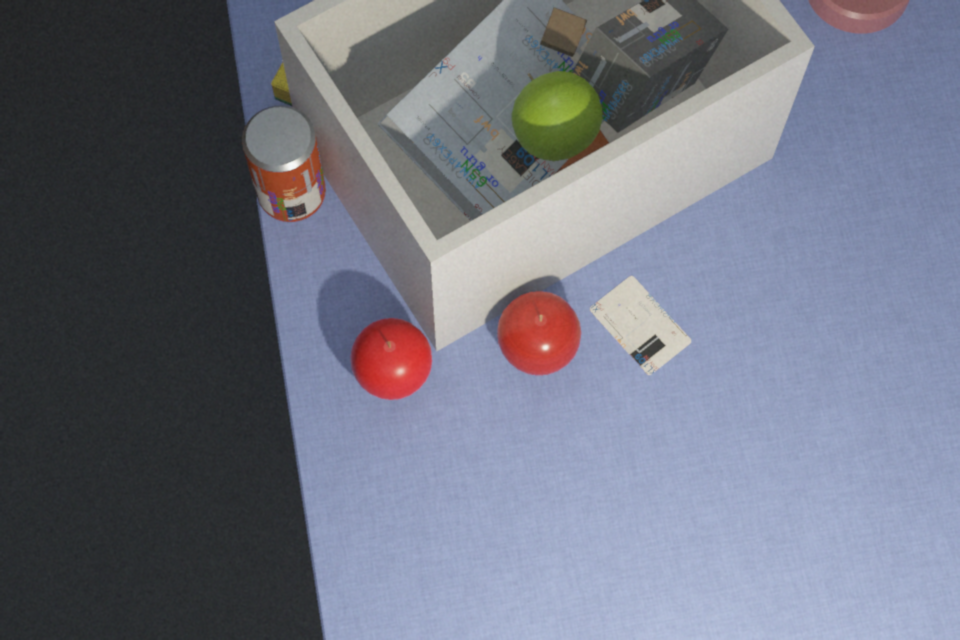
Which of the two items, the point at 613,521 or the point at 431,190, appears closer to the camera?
the point at 613,521

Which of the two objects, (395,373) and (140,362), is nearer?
(395,373)

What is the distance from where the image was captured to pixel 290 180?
5.090 ft

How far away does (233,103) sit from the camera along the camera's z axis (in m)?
2.59

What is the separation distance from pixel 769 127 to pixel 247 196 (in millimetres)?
1136

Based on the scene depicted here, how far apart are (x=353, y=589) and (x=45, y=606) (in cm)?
95.0

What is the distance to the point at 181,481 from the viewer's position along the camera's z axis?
239.0 cm

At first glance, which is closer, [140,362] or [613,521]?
[613,521]

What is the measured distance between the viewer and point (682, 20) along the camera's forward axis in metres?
1.53

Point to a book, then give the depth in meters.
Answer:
[479,108], 1.514 meters

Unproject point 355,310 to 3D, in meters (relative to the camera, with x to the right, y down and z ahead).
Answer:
(-0.117, -0.009, 1.611)

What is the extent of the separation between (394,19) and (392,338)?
0.29 meters

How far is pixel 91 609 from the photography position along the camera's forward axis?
2.33 metres

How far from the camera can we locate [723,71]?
1627mm

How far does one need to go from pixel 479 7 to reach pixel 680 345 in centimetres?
37.0

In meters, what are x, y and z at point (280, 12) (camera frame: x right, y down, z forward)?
(-0.200, -0.308, 1.721)

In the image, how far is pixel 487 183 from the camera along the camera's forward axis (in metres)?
1.50

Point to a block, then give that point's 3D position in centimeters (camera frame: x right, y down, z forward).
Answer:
(563, 32), at (7.4, -25.3, 151.5)

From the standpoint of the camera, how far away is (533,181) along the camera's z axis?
1520mm
